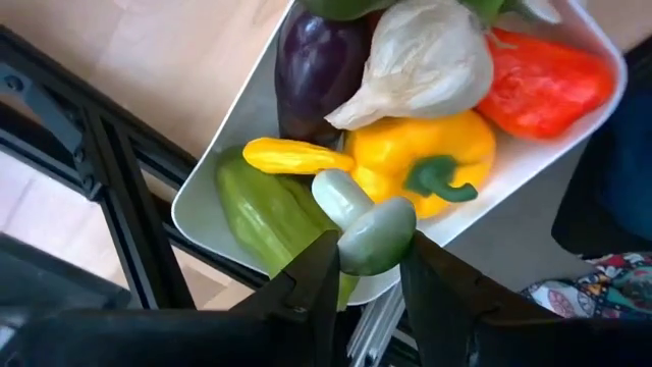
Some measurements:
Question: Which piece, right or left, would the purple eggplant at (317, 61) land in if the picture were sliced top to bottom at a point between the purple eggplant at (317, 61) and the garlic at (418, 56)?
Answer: Left

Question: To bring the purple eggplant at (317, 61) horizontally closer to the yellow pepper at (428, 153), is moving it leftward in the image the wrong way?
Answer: Yes

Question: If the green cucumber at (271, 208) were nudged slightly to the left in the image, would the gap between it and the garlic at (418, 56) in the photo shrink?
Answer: No

